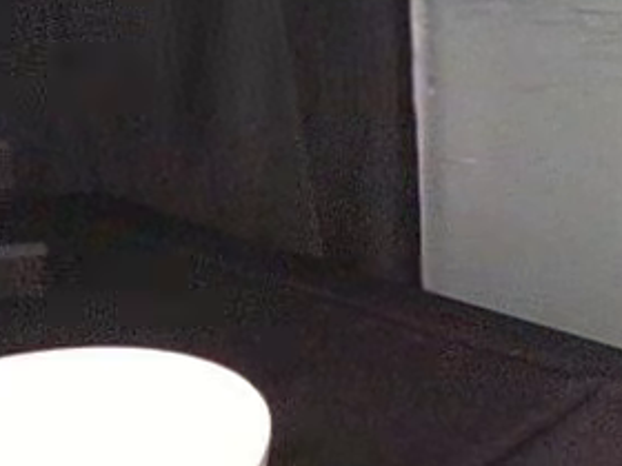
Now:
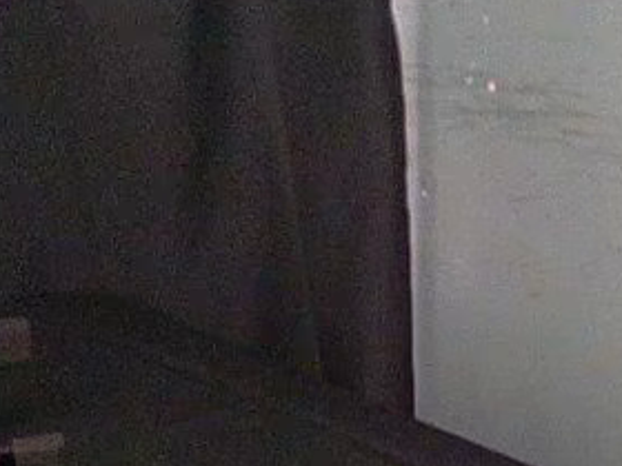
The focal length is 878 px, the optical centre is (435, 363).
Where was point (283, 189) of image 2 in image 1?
[283, 87]
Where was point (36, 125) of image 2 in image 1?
[23, 12]
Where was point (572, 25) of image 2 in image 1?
out of view
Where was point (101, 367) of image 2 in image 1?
[95, 254]
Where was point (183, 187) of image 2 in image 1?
[179, 83]
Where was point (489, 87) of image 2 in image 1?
out of view
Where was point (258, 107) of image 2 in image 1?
out of view
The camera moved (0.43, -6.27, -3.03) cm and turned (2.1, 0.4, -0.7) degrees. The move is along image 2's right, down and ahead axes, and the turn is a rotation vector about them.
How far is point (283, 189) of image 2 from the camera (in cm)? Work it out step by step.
Same point in image 1: (283, 87)
Lens distortion: small
Corrected for the turn = (283, 87) rotated by (-2.1, -0.4, 0.7) degrees = (282, 120)
Disparity in y = 120 - 189 = -69 px
Pixels from centre = 120 - 363 = -243 px
Depth = (focal length * move down - pixels from centre * move ahead) / disparity = (878 * (-6.27) - (-243) * (-3.03)) / (-69) = (-5505.06 - 736.29) / (-69) = -6241.35 / (-69) = 90.5 cm
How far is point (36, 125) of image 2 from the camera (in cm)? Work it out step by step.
Same point in image 1: (23, 12)
Lens distortion: small
Corrected for the turn = (23, 12) rotated by (-2.1, -0.4, 0.7) degrees = (25, 43)
Disparity in y = 43 - 125 = -82 px
Pixels from centre = 43 - 363 = -320 px
Depth = (focal length * move down - pixels from centre * move ahead) / disparity = (878 * (-6.27) - (-320) * (-3.03)) / (-82) = (-5505.06 - 969.6) / (-82) = -6474.66 / (-82) = 79.0 cm
